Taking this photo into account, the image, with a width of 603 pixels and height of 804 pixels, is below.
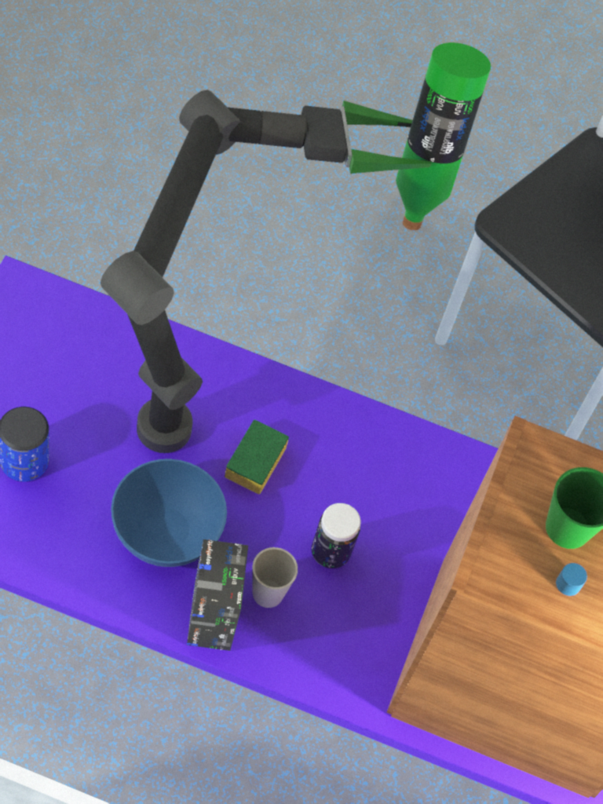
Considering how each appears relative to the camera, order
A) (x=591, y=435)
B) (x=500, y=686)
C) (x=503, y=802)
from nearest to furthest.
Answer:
(x=500, y=686)
(x=503, y=802)
(x=591, y=435)

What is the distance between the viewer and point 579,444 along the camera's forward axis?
2208 millimetres

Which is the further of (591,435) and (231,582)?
(591,435)

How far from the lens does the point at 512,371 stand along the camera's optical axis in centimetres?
389.2

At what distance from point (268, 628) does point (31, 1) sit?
7.439 feet

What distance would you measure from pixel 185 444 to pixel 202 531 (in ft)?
0.51

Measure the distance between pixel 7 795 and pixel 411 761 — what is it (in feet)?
4.26

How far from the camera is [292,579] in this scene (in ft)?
8.08

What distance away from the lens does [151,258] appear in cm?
221.7

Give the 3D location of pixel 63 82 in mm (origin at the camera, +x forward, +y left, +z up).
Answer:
(4134, 576, 776)

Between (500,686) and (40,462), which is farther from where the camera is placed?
(40,462)

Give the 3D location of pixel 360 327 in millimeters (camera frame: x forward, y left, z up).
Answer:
(3899, -136, 171)

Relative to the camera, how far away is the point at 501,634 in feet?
6.98

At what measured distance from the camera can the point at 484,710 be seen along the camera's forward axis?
7.662 ft

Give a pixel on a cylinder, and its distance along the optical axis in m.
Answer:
(571,579), 2.078 m

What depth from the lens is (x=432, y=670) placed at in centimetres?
229.1

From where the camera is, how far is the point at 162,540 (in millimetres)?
2563

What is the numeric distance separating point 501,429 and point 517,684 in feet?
5.32

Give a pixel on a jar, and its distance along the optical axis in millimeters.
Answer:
[336, 535], 2485 millimeters
